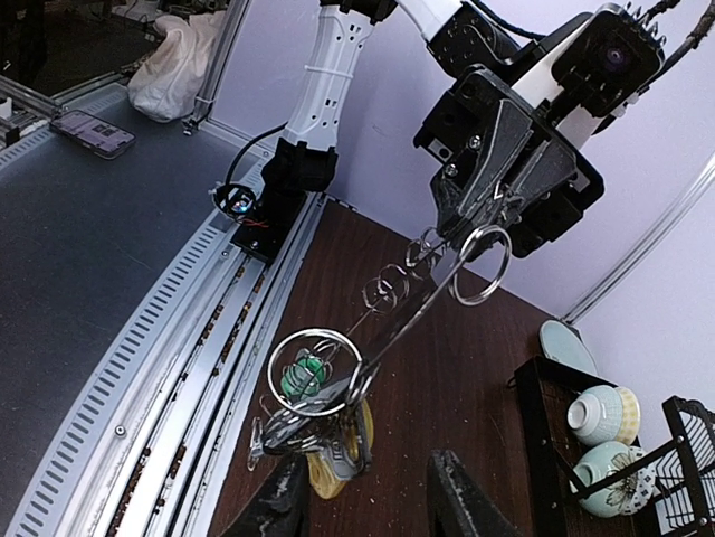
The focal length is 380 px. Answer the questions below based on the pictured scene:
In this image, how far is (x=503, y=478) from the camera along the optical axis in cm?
44.2

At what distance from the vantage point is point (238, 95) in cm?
67.7

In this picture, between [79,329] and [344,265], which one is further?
[344,265]

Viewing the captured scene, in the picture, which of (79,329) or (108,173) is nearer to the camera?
(79,329)

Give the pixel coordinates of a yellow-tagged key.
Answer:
[335, 461]

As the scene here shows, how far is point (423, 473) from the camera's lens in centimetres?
40.1

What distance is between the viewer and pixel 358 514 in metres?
0.334

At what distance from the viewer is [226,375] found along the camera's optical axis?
38.1cm

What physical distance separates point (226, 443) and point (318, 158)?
36.5 centimetres

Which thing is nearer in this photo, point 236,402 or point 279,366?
point 236,402

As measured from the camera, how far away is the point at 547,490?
1.312 ft

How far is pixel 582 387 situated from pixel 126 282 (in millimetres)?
757

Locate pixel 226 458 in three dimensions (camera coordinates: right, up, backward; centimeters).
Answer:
(-13.1, -18.6, -31.8)

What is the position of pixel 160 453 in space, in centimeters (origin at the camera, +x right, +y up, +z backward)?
(-18.6, -17.4, -28.7)

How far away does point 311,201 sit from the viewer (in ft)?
2.253

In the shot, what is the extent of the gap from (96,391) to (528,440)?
0.551 meters

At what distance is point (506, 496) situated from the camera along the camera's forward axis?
0.422 metres

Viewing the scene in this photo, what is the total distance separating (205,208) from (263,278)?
0.149 m
